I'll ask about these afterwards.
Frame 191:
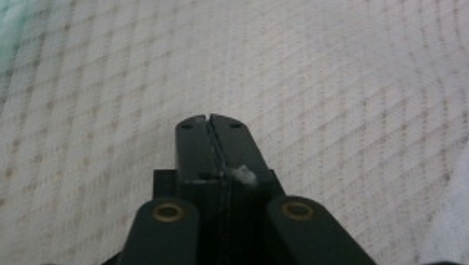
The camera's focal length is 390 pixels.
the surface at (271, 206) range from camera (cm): 7.5
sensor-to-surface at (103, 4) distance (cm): 14.9
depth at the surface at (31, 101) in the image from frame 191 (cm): 13.8
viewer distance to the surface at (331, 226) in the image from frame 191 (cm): 7.0
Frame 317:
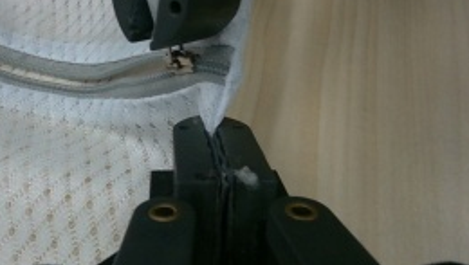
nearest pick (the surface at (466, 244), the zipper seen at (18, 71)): surface at (466, 244)
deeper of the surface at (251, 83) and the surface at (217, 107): surface at (251, 83)
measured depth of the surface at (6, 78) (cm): 14.5
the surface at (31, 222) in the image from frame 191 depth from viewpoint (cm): 13.0
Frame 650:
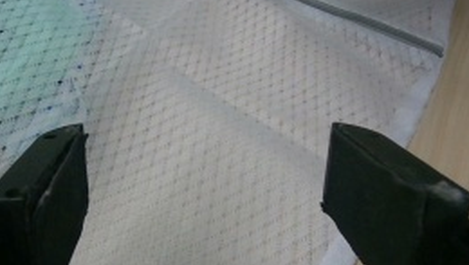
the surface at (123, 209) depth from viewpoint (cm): 17.2
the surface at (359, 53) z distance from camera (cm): 26.1
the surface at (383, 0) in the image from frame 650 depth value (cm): 29.9
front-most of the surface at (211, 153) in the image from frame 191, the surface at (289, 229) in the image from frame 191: surface at (289, 229) in the image from frame 191
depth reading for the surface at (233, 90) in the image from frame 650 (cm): 22.3
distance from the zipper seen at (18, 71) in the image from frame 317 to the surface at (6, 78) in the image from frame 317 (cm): 0.6
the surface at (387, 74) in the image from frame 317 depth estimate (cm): 14.7
